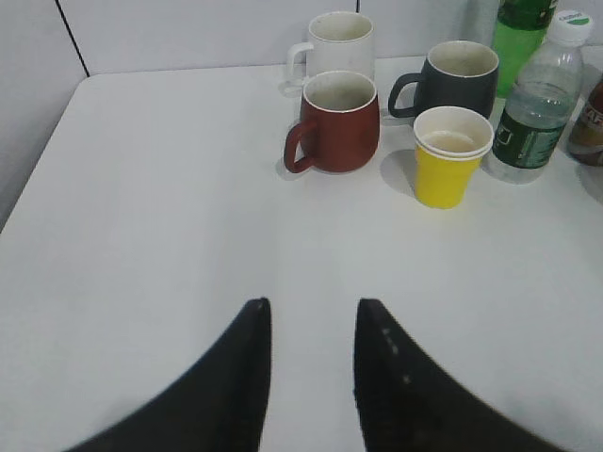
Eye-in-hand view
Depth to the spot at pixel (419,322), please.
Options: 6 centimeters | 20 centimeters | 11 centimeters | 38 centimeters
38 centimeters
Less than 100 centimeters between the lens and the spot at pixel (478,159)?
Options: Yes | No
Yes
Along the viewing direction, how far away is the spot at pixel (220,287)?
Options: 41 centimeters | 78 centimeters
41 centimeters
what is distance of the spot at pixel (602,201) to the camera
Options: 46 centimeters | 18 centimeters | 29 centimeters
46 centimeters
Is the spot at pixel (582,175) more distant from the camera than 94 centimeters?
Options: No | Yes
No
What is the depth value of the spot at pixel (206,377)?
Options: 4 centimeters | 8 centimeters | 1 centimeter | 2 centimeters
8 centimeters
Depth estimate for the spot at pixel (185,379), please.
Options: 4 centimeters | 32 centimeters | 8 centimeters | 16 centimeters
8 centimeters
